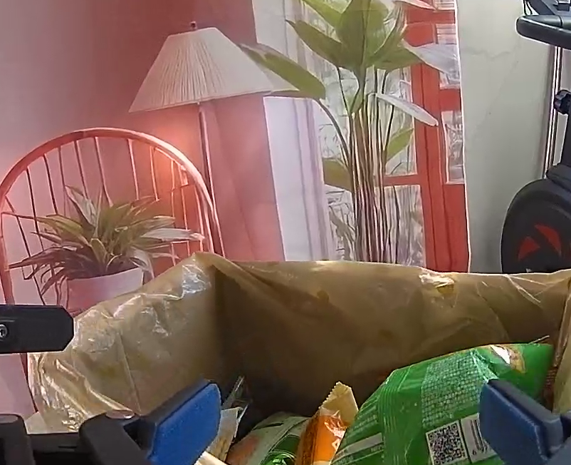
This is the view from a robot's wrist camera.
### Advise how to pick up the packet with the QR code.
Grip it gently without crushing it

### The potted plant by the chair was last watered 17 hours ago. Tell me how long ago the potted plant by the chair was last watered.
17 hours ago

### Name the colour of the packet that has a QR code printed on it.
Green

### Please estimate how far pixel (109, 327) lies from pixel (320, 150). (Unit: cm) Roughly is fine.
63cm

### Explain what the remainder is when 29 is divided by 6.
The remainder is 5, because 6 times 4 is 24 and 29 minus 24 is 5.

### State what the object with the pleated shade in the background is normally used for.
Lighting a room

